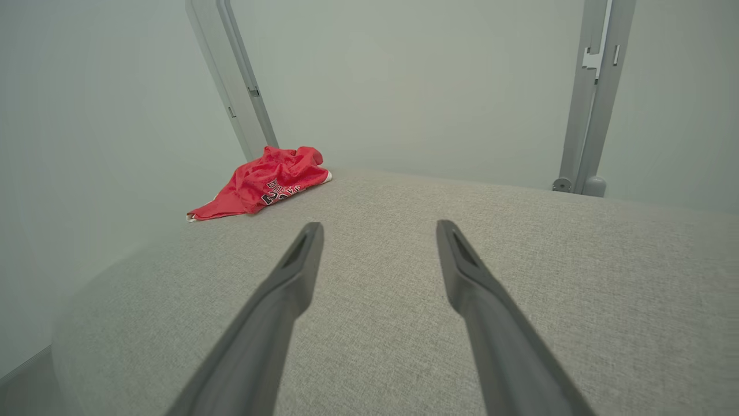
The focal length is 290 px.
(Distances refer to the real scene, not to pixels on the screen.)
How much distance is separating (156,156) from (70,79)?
25.0cm

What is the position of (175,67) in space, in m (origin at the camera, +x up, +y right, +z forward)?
(0.403, -0.562, 0.807)

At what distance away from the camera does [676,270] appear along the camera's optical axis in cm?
22.6

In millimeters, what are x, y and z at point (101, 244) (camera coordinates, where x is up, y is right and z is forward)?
(-100, -710, 734)

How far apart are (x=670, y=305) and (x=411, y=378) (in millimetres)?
199

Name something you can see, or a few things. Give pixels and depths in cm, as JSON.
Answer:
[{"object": "garment", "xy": [263, 181], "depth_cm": 45.6}]

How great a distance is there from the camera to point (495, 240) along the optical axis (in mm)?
296

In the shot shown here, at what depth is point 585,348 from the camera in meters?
0.189

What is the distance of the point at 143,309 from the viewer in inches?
12.85

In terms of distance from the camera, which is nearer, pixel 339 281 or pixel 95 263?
pixel 339 281

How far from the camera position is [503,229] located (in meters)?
0.310

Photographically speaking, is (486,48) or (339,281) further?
(486,48)

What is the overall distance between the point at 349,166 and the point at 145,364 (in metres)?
0.788

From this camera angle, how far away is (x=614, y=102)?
52.6 centimetres

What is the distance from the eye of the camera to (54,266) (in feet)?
2.169

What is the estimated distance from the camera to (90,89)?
2.165 ft

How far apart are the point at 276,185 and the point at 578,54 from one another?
1.967 feet

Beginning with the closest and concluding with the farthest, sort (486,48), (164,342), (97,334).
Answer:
(164,342) → (97,334) → (486,48)
